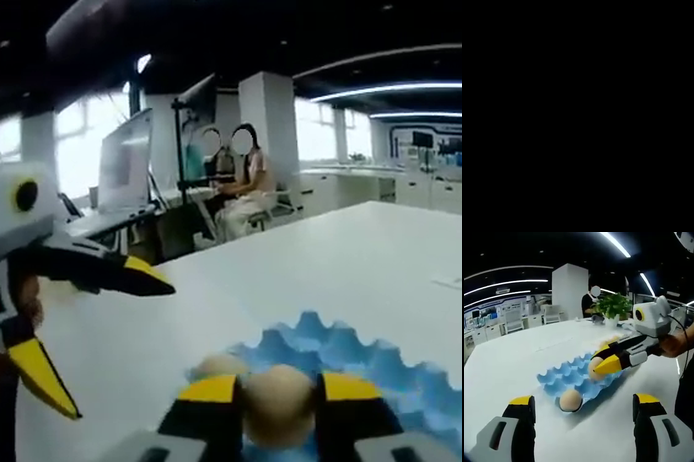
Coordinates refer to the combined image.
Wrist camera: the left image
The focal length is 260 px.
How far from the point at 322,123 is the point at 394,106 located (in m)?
1.945

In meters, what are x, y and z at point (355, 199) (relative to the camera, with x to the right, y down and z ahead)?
(1.598, -0.436, 3.058)

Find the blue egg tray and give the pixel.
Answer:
[424,400]

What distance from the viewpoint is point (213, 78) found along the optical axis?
58.53 inches

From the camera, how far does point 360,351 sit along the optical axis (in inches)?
7.25

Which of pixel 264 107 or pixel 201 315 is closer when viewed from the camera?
pixel 201 315

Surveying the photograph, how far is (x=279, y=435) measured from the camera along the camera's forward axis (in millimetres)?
82

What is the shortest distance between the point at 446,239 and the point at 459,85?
469.4cm

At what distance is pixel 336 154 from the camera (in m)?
5.522

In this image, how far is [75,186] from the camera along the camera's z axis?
143.36 inches

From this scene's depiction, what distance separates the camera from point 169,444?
50 millimetres

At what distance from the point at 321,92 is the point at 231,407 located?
6037mm

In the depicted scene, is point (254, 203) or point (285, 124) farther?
point (285, 124)

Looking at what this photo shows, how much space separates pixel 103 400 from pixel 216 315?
185 millimetres

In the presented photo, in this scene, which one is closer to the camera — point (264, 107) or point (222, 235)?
point (222, 235)

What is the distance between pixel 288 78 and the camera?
4.052 metres

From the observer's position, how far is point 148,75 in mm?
3623

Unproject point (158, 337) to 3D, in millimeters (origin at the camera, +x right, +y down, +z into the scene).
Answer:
(-96, 128, 294)
